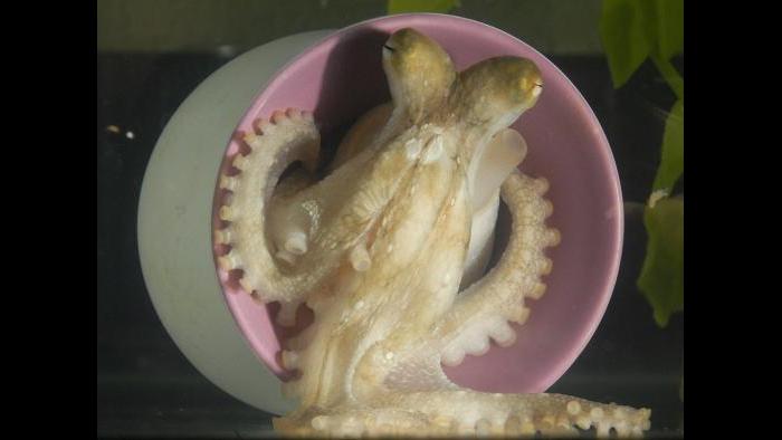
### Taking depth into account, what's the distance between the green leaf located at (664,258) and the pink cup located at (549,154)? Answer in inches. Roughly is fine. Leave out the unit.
2

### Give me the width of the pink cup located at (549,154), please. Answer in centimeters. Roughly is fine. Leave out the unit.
8

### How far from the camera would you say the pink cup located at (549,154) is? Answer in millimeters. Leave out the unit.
288

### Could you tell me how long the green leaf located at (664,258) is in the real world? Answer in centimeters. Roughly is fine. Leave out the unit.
3

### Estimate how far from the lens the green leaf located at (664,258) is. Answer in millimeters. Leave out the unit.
330

